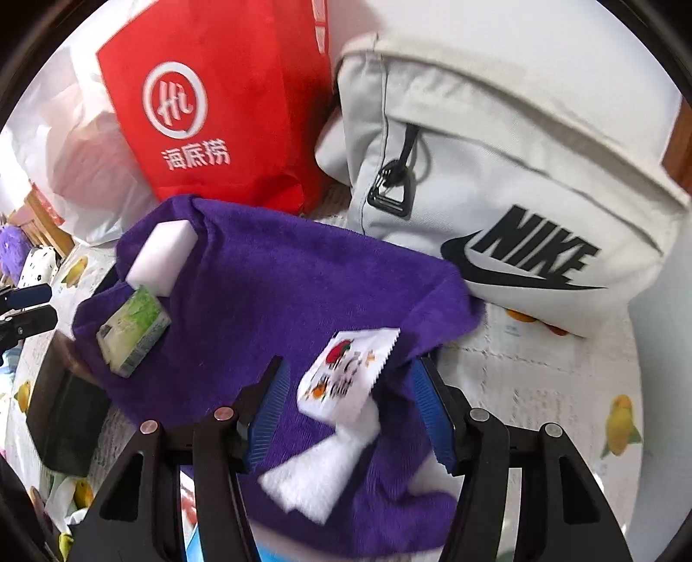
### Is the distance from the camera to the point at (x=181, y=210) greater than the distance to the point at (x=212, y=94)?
Yep.

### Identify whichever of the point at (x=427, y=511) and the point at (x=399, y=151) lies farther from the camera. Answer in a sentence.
Of the point at (x=427, y=511) and the point at (x=399, y=151), the one farther from the camera is the point at (x=399, y=151).

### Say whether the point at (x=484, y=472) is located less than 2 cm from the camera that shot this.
Nope.

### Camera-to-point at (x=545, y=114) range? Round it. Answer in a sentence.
From the viewpoint of this photo, the point at (x=545, y=114) is 10 cm away.

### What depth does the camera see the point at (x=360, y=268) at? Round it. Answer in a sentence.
The point at (x=360, y=268) is at a depth of 22 cm.

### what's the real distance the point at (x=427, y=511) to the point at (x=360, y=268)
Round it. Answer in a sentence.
In the real scene, the point at (x=427, y=511) and the point at (x=360, y=268) are separated by 18 cm, point to point.

